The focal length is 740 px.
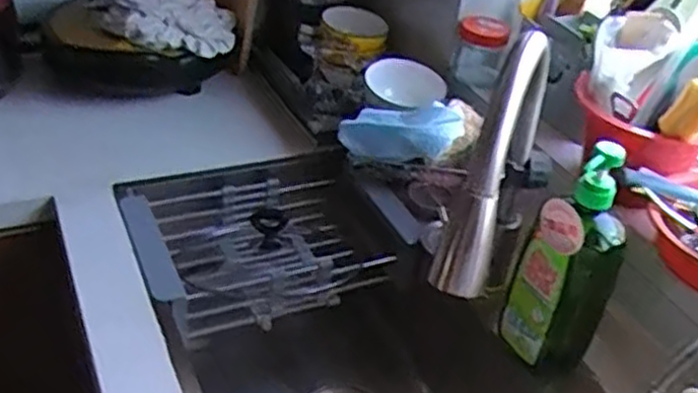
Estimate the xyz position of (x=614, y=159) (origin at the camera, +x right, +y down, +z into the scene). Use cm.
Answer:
(25.5, -3.6, 71.5)

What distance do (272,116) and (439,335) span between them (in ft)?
1.849

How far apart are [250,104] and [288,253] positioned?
47.7 centimetres

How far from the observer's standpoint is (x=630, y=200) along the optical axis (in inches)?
31.43

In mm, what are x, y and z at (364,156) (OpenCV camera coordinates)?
(18, -46, 847)

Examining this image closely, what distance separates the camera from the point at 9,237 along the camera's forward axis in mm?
1102

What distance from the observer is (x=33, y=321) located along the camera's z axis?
1.303 meters

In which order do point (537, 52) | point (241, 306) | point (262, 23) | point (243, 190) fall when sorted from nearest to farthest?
point (537, 52) → point (241, 306) → point (243, 190) → point (262, 23)

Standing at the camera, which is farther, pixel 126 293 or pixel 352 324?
pixel 352 324

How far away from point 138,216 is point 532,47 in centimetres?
65.5

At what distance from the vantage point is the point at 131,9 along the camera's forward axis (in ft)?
4.013

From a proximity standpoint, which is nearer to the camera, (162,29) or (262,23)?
(162,29)

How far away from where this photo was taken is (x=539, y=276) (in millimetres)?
789

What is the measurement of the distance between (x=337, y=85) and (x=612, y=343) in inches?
23.76

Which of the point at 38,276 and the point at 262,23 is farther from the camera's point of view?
the point at 262,23

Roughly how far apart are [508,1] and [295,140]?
0.590 meters

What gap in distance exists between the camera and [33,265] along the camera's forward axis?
3.922ft

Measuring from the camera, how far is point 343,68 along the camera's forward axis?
3.944 feet

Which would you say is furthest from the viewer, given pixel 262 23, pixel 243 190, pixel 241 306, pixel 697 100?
pixel 262 23

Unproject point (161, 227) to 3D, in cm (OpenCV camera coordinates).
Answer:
(-27.6, 4.6, 109.9)

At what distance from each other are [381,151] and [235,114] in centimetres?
62.1

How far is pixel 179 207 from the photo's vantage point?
3.625ft

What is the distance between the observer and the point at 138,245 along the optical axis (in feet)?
3.500
